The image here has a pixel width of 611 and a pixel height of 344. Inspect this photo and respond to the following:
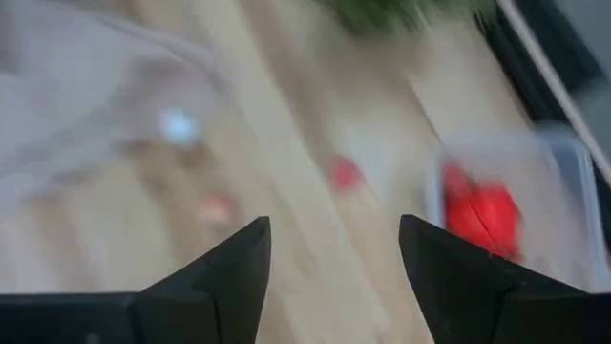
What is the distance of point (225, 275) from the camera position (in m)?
0.064

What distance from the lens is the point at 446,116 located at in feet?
1.068

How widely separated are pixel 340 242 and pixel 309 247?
0.105 ft

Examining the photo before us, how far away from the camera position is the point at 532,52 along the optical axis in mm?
320

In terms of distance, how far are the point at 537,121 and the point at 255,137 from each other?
0.298 meters

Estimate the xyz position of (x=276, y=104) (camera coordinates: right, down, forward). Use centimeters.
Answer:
(-3.2, -7.4, 33.4)

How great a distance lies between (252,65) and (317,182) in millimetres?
147

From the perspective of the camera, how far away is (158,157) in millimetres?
334

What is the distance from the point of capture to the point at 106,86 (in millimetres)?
327

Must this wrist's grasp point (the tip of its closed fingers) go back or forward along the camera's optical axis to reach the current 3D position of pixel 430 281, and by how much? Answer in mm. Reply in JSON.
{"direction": "back", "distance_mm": 25}

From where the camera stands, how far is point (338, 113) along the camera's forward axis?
330 millimetres

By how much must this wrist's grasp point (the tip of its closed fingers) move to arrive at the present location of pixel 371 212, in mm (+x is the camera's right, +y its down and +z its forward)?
(57, 22, 211)

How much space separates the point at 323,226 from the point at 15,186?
1.111 feet

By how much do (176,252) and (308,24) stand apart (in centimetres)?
28.5

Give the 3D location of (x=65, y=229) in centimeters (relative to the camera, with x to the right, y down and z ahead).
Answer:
(-26.1, 6.1, 33.1)

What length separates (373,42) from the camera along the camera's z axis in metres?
0.335

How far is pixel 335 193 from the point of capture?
32.4 centimetres

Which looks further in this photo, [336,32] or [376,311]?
[336,32]

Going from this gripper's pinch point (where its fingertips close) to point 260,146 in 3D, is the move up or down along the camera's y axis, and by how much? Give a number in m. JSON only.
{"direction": "up", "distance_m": 0.047}

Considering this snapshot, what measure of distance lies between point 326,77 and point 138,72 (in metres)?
0.200

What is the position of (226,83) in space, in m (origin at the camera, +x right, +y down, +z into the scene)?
(-0.087, -0.098, 0.338)

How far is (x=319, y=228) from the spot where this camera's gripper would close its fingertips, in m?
0.216

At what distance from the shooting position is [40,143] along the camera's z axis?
1.094ft
